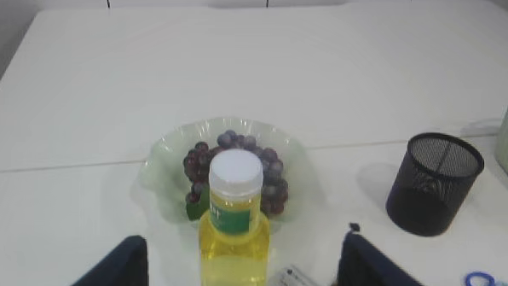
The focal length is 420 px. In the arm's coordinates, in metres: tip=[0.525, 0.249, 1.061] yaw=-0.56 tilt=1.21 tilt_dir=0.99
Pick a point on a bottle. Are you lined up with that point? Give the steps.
Bottle: at (233, 244)
Spot straight below the gripper: below the image
Offset right in the image ≈ 0.005 m
Offset up in the image ≈ 0.134 m
Image right, in the arm's axes = (cos(yaw), sin(yaw)) = (cos(-0.56), sin(-0.56)) = (0.847, -0.531)
Image up, in the arm's axes = (-sin(yaw), cos(yaw)) = (0.531, 0.847)
Move = offset right × image right + offset up × image up = 0.005 × (0.847, -0.531) + 0.134 × (0.531, 0.847) = (0.075, 0.111) m
Goal = tip + move = (0.525, 0.249) + (0.075, 0.111) = (0.600, 0.360) m
Distance to move = √(0.075² + 0.111²) = 0.134 m
Lined up (within 0.02 m)? 0.134 ≥ 0.02, so no
